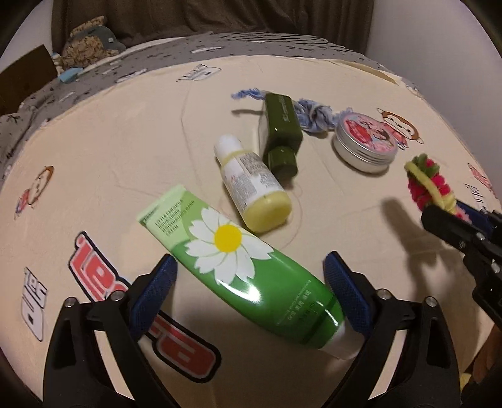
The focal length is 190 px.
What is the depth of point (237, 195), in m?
0.118
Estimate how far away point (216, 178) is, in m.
0.149
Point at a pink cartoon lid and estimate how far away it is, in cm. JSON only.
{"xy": [363, 135], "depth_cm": 14.8}
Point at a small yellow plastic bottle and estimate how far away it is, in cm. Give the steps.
Pixel: (262, 203)
Edge pixels: (228, 192), (269, 170)
Size in pixels = √((269 − 228)² + (192 − 170)²) = 47 px
True size ≈ 2.9 cm
Depth = focal length × true size / size in pixels = 190 × 2.9 / 47 = 11.7 cm
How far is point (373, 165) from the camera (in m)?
0.144
